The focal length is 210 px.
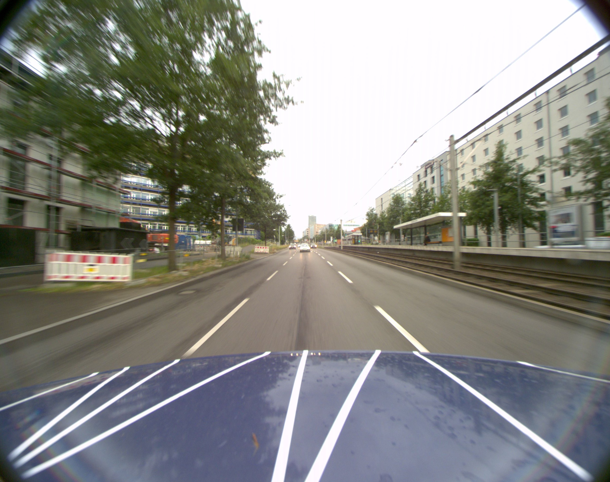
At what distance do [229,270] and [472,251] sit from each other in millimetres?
16442

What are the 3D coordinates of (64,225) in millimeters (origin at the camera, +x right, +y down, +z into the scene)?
(-15852, -1183, 14069)

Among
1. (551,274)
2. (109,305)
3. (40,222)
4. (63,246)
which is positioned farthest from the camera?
(63,246)

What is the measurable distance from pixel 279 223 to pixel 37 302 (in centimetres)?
2844

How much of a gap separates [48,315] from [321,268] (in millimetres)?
10591

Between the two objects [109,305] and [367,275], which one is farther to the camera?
[367,275]

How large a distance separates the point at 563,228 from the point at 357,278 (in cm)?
1203

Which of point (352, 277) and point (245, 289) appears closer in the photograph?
point (245, 289)

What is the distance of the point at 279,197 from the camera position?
18765 mm

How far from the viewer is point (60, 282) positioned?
6.92 metres

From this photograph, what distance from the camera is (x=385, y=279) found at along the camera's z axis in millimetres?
8837

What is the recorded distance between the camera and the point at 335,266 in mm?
14200

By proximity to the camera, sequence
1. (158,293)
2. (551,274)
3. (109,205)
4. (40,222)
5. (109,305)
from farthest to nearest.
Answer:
(109,205)
(40,222)
(551,274)
(158,293)
(109,305)

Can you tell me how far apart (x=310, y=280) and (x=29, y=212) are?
17.7m

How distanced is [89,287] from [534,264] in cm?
2009

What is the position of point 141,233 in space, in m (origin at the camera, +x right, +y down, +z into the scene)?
(-14.17, -0.85, 18.40)

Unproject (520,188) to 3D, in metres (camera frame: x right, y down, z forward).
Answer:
(25.87, -6.67, 25.89)

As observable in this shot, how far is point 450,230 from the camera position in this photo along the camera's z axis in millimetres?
20243

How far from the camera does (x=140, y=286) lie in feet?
26.1

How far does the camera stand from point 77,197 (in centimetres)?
1570

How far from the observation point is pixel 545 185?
30.6m

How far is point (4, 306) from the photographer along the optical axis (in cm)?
553

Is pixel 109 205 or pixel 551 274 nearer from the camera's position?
pixel 551 274
